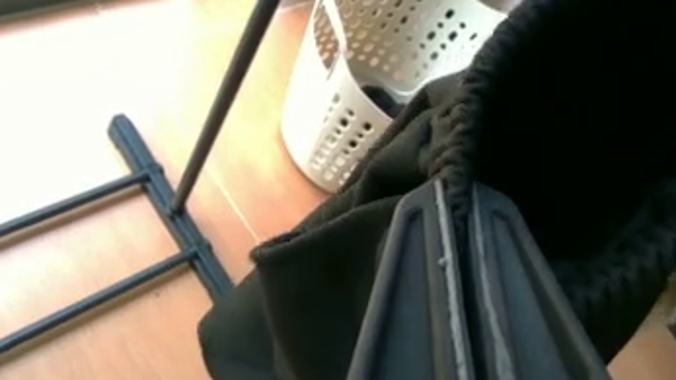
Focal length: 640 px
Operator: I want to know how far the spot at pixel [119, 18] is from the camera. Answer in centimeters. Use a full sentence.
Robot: From the lens, the spot at pixel [119, 18] is about 125.6 centimeters away.
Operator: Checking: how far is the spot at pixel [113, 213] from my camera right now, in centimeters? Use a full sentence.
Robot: In this image, the depth of the spot at pixel [113, 213] is roughly 107.9 centimeters.
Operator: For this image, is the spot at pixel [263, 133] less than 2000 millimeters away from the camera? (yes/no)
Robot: Yes.
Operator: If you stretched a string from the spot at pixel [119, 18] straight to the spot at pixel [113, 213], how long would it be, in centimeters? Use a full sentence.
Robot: A string stretched from the spot at pixel [119, 18] to the spot at pixel [113, 213] would measure 40.2 centimeters.
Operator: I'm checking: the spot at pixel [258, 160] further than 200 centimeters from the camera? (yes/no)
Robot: No.
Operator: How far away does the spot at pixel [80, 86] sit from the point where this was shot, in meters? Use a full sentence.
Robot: The spot at pixel [80, 86] sits 1.160 meters from the camera.
